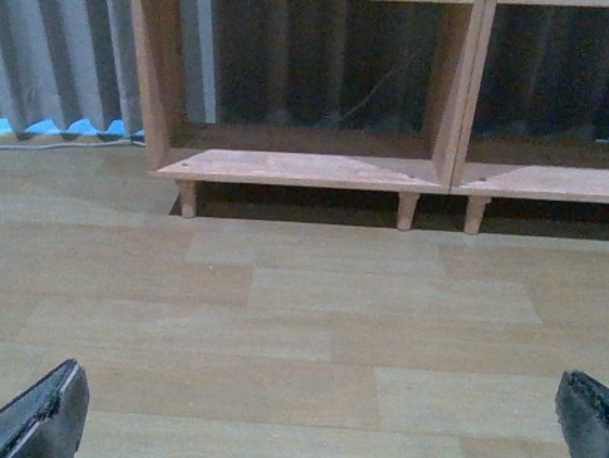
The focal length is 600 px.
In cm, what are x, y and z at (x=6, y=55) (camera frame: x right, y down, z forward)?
(-78.8, -45.8, 154.2)

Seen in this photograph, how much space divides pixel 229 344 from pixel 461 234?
1.906ft

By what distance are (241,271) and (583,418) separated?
0.980 meters

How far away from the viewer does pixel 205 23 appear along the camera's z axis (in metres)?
1.413

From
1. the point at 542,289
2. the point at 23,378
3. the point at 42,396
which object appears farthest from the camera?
the point at 542,289

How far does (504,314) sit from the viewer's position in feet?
3.275

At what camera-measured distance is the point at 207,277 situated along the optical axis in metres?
1.040

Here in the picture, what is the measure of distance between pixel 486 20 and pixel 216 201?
638 mm

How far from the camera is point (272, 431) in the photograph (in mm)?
750

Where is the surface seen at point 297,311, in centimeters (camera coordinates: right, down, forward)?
(-1.2, 13.6, 97.0)

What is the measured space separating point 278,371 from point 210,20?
0.912 metres

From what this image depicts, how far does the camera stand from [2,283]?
3.233 ft

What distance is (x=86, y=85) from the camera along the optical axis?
156.6cm

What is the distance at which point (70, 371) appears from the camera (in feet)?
0.297

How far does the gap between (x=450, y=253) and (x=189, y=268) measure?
0.503 meters

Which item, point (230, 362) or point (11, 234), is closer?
point (230, 362)

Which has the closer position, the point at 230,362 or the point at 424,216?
the point at 230,362

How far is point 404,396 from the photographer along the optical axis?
82.4 cm

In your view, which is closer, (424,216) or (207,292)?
(207,292)

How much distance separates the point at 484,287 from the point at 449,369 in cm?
24.2

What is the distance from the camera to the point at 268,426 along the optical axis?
2.485 feet

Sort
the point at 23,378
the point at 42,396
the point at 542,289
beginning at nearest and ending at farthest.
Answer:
the point at 42,396 < the point at 23,378 < the point at 542,289

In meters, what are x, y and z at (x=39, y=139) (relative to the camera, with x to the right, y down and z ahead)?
(-0.718, -0.243, 1.574)
